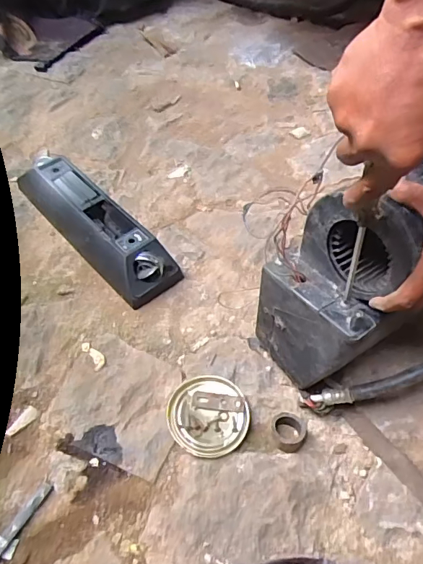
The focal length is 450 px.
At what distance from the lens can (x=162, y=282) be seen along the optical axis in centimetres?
71.9

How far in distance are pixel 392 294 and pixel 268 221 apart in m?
0.419

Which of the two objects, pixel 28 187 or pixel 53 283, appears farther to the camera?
pixel 28 187

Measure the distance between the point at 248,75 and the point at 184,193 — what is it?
527 mm

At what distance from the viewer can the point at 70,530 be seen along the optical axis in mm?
505

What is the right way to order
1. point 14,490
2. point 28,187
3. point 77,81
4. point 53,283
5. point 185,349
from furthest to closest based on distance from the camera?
point 77,81 > point 28,187 > point 53,283 > point 185,349 > point 14,490

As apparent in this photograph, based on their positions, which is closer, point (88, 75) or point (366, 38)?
point (366, 38)

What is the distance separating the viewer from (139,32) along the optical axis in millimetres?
1336

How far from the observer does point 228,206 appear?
34.43 inches

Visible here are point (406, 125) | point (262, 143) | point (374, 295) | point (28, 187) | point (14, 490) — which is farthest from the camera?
point (262, 143)

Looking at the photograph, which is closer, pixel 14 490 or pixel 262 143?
pixel 14 490

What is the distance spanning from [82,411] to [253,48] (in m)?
1.151

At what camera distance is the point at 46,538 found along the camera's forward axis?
49.9cm

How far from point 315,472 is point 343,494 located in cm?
4.0

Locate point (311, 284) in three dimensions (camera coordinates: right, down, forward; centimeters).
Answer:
(11.5, 0.3, 51.7)

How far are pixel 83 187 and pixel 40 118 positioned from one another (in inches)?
14.77

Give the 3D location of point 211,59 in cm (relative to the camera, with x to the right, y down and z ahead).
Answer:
(0.1, -63.9, 129.5)

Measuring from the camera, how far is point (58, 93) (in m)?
1.127

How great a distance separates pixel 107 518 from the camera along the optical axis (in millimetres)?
515

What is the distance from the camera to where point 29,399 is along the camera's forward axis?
60.2 centimetres

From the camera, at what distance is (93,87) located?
117.1cm

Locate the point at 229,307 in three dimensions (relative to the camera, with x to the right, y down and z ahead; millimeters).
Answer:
(28, 40, 709)

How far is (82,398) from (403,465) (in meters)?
0.413
